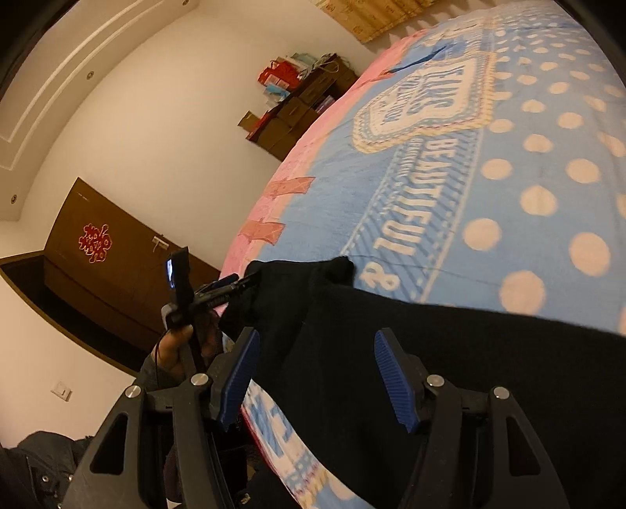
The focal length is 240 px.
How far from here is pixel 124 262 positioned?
1.522 m

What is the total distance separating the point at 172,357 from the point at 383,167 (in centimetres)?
42.9

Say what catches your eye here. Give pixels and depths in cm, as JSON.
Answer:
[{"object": "dresser", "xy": [301, 113], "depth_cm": 166.7}]

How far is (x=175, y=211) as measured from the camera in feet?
6.188

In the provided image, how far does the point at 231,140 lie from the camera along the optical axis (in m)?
1.991

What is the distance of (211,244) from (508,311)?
2300 mm

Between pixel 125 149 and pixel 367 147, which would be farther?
pixel 125 149

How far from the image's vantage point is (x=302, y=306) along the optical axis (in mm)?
264

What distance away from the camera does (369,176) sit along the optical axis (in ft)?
1.052

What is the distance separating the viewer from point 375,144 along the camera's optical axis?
1.166 ft

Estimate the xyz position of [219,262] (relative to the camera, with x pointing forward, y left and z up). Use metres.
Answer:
(2.182, 0.920, 0.068)

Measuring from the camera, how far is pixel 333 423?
164 mm

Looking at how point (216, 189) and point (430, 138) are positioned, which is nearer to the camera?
point (430, 138)

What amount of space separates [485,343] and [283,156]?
7.662 feet

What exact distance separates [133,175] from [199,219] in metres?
0.815

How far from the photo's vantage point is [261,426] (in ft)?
0.831

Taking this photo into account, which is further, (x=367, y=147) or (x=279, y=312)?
(x=367, y=147)

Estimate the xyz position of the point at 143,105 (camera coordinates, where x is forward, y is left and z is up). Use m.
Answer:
(1.488, 1.703, 1.616)
